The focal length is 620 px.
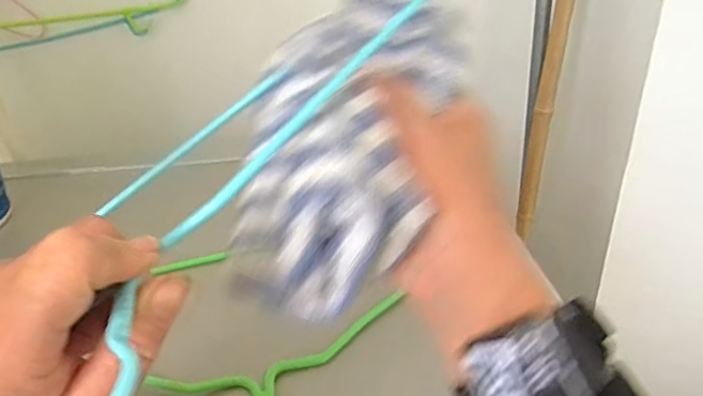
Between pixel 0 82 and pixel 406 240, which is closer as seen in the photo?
pixel 406 240

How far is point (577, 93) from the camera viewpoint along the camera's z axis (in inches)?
32.69

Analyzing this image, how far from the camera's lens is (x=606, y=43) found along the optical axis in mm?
746

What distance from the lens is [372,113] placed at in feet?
0.880

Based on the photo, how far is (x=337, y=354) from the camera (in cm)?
42.9

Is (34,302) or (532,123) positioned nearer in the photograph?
(34,302)

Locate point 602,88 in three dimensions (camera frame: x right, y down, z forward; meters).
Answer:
(0.310, -0.136, 0.761)

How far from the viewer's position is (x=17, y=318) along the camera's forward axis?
19.3 centimetres

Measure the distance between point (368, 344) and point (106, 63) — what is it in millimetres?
558

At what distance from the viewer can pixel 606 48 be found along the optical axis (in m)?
0.749

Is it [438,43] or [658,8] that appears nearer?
[438,43]

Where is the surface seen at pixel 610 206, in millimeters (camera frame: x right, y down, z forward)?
(312, 9, 751)

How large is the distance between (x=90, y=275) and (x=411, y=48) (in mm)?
190

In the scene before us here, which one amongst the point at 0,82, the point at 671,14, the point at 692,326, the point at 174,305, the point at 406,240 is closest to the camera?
the point at 174,305

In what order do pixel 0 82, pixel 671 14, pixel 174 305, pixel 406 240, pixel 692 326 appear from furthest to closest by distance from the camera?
pixel 692 326
pixel 0 82
pixel 671 14
pixel 406 240
pixel 174 305

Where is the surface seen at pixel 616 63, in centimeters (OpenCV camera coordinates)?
(31.1, -15.8, 72.3)

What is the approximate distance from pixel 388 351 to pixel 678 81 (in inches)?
18.52

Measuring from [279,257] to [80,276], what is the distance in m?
0.104

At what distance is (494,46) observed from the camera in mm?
853

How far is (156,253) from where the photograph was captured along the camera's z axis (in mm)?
237

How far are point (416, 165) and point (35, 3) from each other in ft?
2.276

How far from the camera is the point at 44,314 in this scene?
192 mm

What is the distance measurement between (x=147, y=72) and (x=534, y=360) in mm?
718
